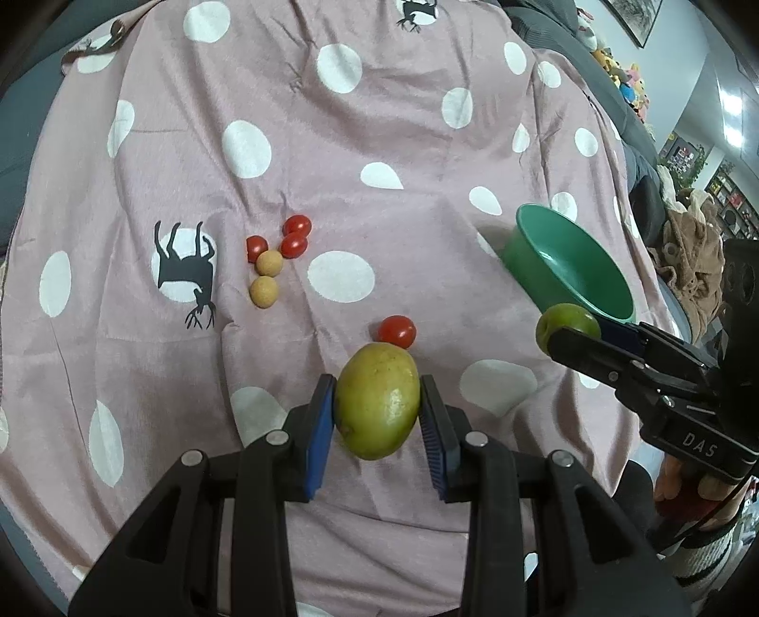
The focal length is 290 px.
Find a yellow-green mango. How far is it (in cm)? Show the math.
Location: (377, 401)
Endpoints: (334, 401), (420, 401)
Size in the image = 420 − 334 = 86 px
Actual size ≈ 3.1 cm
Depth = focal length × actual size ÷ size in the image = 290 × 3.1 ÷ 86 = 10.5 cm
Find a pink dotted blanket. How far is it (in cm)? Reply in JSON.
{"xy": [380, 118], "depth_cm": 33.0}
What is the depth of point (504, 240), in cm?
40.1
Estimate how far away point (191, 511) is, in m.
0.04
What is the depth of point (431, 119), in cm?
36.2
